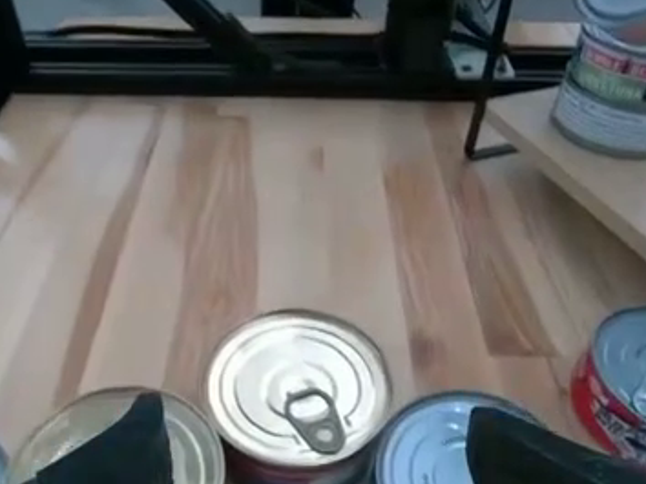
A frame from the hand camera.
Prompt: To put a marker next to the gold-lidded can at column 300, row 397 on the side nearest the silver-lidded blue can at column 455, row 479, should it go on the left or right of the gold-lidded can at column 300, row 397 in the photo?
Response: Right

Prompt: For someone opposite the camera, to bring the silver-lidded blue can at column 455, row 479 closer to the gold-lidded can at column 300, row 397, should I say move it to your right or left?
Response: Right

